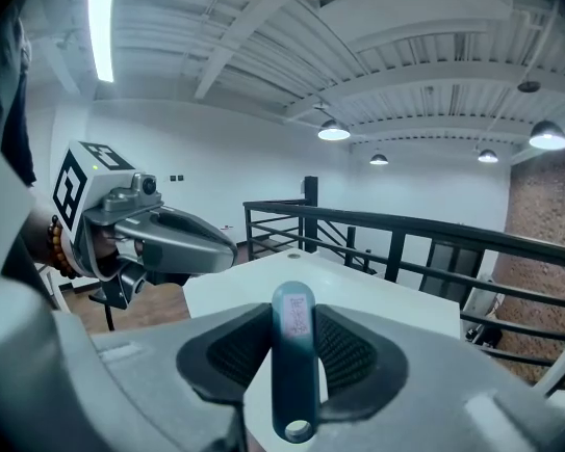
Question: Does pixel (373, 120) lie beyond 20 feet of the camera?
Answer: no

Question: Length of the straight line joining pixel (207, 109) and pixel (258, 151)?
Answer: approx. 4.5 feet

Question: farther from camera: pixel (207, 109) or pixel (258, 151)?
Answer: pixel (258, 151)

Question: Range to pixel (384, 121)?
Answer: approx. 10.9 feet

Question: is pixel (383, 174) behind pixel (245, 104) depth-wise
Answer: yes

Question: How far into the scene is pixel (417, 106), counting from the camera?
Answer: approx. 7.4 feet

